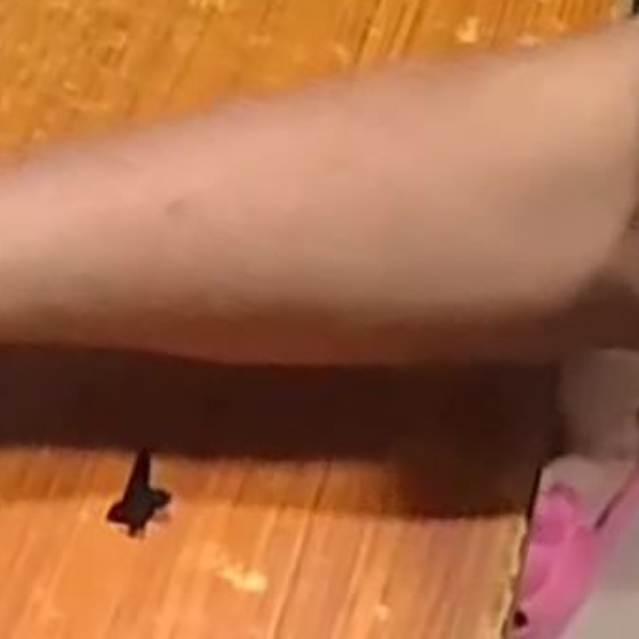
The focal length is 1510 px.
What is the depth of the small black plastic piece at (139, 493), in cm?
41.6
